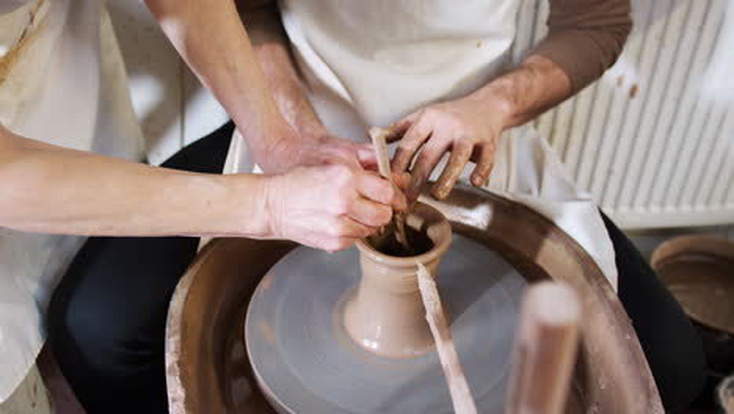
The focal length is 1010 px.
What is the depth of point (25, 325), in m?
0.918
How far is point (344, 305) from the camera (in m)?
0.883
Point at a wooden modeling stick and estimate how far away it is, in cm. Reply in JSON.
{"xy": [388, 174], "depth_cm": 81.7}
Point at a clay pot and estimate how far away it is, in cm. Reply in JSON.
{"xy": [396, 292], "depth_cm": 82.1}
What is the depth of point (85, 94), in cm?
101.7
